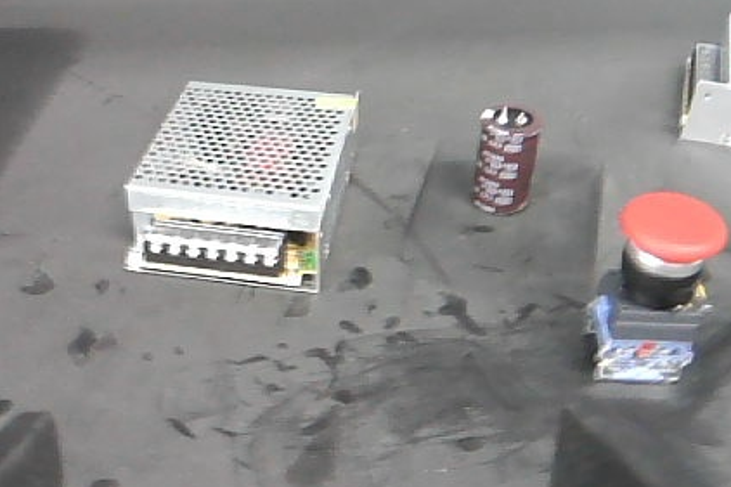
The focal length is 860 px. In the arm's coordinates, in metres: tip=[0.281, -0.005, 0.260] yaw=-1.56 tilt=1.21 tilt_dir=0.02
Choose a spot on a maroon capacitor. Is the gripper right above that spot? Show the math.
Maroon capacitor: at (506, 151)
Spot straight below the gripper: below the picture
Offset right in the picture ≈ 0.101 m
Offset up in the picture ≈ 0.283 m
Picture right, in the arm's axes = (cos(yaw), sin(yaw)) = (cos(-1.56), sin(-1.56)) = (0.011, -1.000)
Picture up, in the arm's axes = (-sin(yaw), cos(yaw)) = (1.000, 0.011)
Move = offset right × picture right + offset up × picture up = 0.101 × (0.011, -1.000) + 0.283 × (1.000, 0.011) = (0.284, -0.098) m
Target = tip + move = (0.281, -0.005) + (0.284, -0.098) = (0.565, -0.103) m
Length of the move = √(0.284² + (-0.098)²) = 0.300 m
Lined up (within 0.02 m)? 0.300 ≥ 0.02, so no
